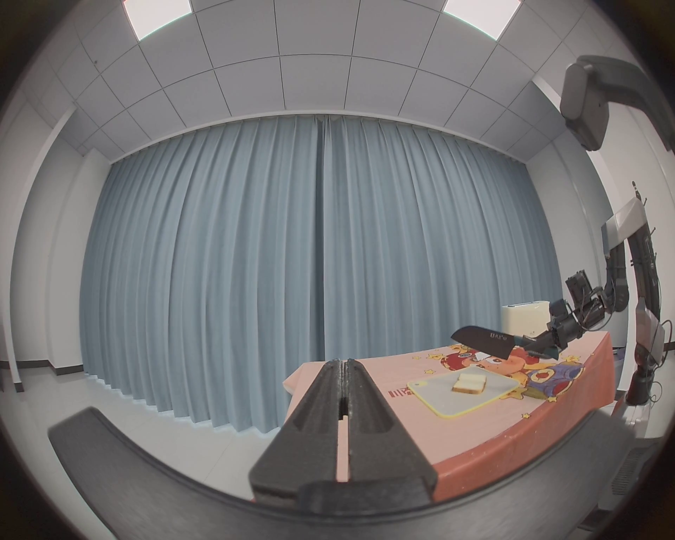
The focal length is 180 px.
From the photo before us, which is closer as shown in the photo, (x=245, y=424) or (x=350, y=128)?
(x=245, y=424)

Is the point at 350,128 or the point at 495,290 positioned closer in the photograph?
the point at 495,290

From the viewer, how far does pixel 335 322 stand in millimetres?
1173

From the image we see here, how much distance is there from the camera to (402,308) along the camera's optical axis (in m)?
1.260

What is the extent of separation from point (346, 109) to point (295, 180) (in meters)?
1.048

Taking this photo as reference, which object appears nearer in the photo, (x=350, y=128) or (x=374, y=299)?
(x=374, y=299)

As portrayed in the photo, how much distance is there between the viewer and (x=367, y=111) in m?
1.541

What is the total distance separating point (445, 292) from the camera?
4.296ft

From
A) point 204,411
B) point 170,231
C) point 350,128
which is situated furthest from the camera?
point 350,128

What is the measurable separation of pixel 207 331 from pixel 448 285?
5.998ft

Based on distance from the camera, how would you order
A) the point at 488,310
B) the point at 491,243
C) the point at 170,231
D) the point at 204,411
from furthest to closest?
1. the point at 491,243
2. the point at 488,310
3. the point at 170,231
4. the point at 204,411

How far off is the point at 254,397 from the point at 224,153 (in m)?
2.041

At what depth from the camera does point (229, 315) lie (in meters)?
1.115

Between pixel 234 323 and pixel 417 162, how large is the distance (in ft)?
6.783

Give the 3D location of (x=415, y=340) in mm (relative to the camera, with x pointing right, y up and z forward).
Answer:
(563, -508, 1198)

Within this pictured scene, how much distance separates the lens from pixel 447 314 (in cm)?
127.8

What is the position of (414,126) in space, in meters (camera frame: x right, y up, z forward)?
(0.876, 1.596, 1.641)

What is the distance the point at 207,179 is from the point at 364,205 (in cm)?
138.4

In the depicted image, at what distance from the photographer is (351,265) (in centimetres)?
125.3

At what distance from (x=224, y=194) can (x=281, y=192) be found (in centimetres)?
48.4

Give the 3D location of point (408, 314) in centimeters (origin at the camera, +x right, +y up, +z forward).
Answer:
(51.1, -32.4, 123.3)

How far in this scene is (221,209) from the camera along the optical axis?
49.55 inches

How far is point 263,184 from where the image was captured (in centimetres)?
131.8
